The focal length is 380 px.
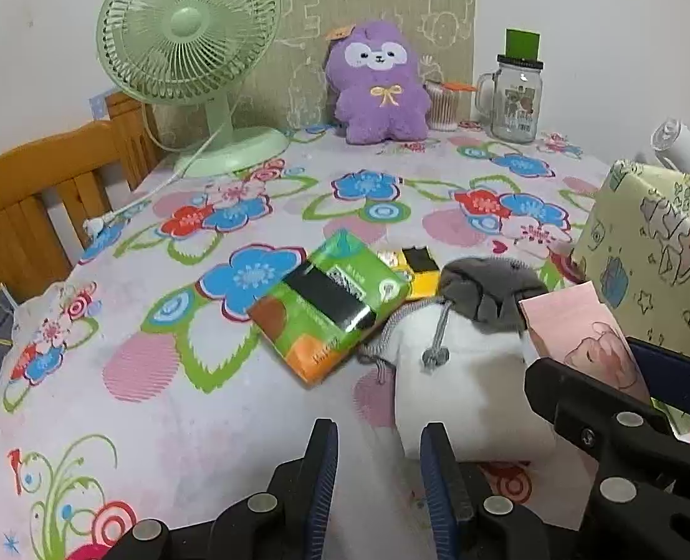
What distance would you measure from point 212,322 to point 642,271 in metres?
0.276

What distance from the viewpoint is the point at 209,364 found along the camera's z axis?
21.8 cm

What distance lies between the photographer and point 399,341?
190 millimetres

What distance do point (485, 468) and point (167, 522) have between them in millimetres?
154

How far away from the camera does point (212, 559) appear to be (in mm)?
53

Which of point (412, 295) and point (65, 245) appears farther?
point (65, 245)

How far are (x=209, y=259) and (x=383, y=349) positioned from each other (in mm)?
185

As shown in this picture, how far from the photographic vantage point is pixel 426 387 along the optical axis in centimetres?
16.4

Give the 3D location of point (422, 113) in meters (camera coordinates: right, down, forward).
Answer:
(0.109, -0.249, 0.522)

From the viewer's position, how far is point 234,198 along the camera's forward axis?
40.8cm

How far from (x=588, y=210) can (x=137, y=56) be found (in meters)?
0.528

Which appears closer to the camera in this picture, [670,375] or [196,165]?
[670,375]

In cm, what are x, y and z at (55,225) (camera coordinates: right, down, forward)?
(-61.7, -14.1, 64.4)

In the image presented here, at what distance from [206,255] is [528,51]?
0.521 metres

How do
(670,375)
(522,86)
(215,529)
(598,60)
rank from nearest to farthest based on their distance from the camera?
(215,529) < (670,375) < (522,86) < (598,60)

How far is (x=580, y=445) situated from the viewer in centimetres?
8.2

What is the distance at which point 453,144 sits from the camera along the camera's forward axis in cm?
51.7

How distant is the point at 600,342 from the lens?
0.111 m

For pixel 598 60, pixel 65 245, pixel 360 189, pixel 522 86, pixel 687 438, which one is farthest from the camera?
pixel 65 245

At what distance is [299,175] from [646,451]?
17.23 inches

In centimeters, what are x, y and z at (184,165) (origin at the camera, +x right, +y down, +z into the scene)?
(-22.8, -16.8, 49.6)

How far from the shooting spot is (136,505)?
0.480 feet

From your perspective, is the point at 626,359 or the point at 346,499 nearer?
the point at 626,359
